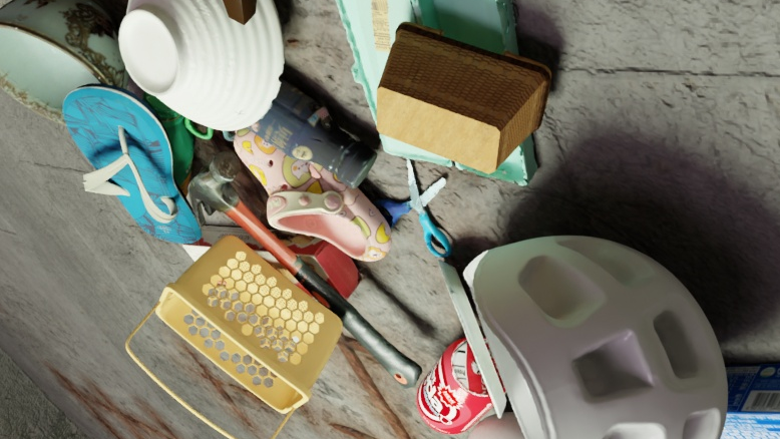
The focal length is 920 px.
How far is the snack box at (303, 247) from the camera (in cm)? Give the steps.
Edge pixels: (182, 245), (357, 288)
True size parallel to the image plane ~ 21.7 cm
Size in pixels = sqrt((357 - 182)**2 + (288 - 245)**2) = 180 px
Distance = focal length * true size / size in pixels = 920 * 21.7 / 180 = 110.9 cm
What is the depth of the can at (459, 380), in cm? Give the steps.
Edge pixels: (446, 347), (478, 422)
True size parallel to the image plane ~ 8.8 cm
Size in pixels = sqrt((478 - 446)**2 + (422 - 347)**2) = 82 px
Distance = focal length * true size / size in pixels = 920 * 8.8 / 82 = 98.7 cm
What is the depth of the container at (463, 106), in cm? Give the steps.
Edge pixels: (382, 74), (539, 126)
True size parallel to the image plane ~ 11.4 cm
Size in pixels = sqrt((539 - 382)**2 + (126 - 74)**2) = 165 px
Distance = focal length * true size / size in pixels = 920 * 11.4 / 165 = 63.6 cm
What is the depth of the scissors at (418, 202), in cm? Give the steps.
Edge pixels: (407, 159), (443, 258)
True size parallel to the image plane ~ 9.8 cm
Size in pixels = sqrt((443 - 407)**2 + (258 - 159)**2) = 105 px
Distance = focal length * true size / size in pixels = 920 * 9.8 / 105 = 85.9 cm
